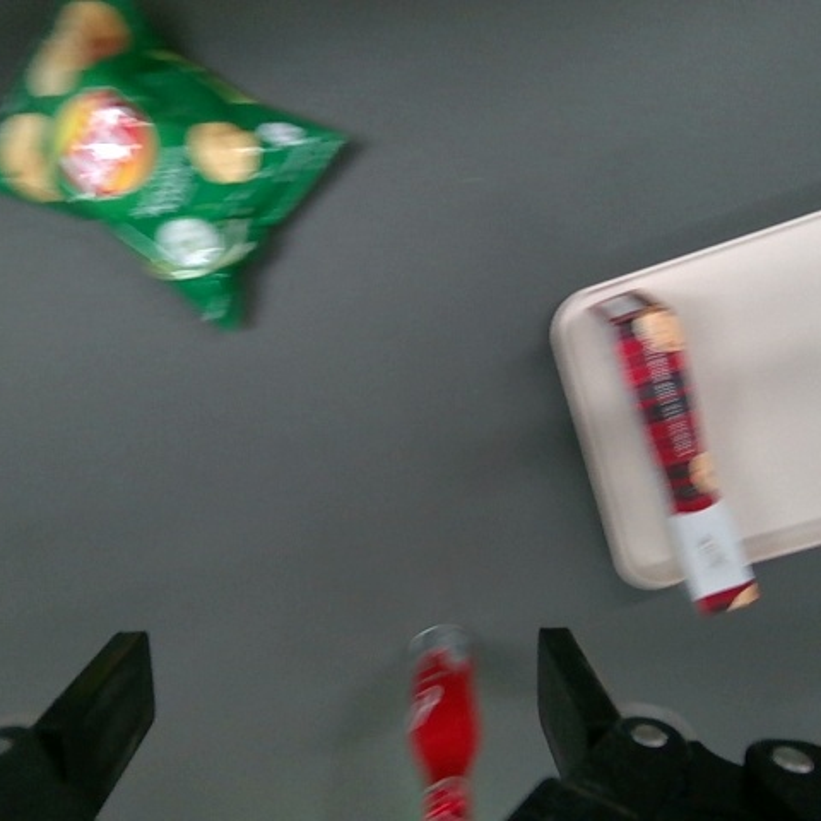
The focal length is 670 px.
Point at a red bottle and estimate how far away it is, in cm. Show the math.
Position in the image: (438, 720)
Opposite edges: (409, 723), (479, 723)
Apparent span = 479 - 409 = 70 px
Physical span: about 5.0 cm
Distance from the camera = focal length * physical span / apparent span = 670 * 5.0 / 70 = 47.9 cm
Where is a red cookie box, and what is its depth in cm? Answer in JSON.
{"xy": [669, 430], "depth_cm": 42.3}
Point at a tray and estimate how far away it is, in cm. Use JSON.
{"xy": [811, 378], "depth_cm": 49.4}
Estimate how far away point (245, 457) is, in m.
0.546
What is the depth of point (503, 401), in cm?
51.7
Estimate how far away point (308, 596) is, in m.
0.574
